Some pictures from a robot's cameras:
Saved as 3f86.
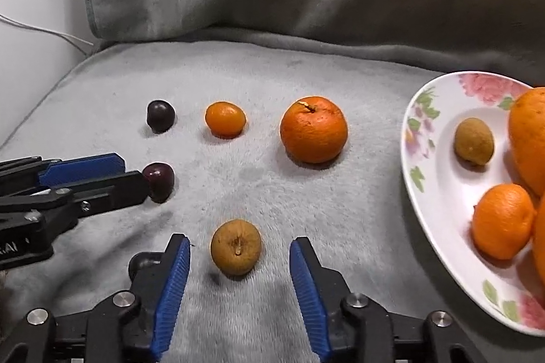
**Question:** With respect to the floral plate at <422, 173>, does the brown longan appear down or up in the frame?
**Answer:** down

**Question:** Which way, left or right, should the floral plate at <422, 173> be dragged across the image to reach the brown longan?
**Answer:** left

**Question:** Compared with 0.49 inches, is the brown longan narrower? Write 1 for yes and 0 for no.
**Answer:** 0

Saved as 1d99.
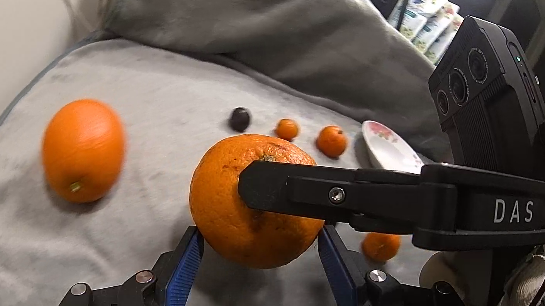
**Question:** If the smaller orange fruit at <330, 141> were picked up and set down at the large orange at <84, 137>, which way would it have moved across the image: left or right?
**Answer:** left

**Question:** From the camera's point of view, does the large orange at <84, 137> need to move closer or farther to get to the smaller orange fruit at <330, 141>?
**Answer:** farther

